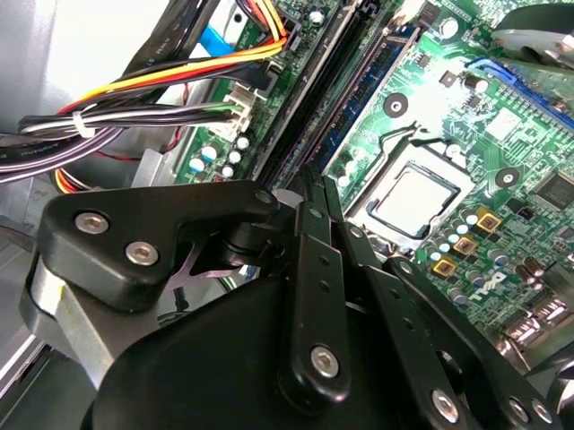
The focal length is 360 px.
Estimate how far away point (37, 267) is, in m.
0.08
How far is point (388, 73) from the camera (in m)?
0.16
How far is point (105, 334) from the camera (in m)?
0.07
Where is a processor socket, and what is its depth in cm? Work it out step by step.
Position in the image: (415, 187)
Edge pixels: (387, 239), (441, 143)
Apparent size = sqrt((441 - 387)**2 + (239 - 143)**2) = 110 px
Real size ~ 6.0 cm
Distance = focal length * real size / apparent size = 360 * 6.0 / 110 = 19.6 cm
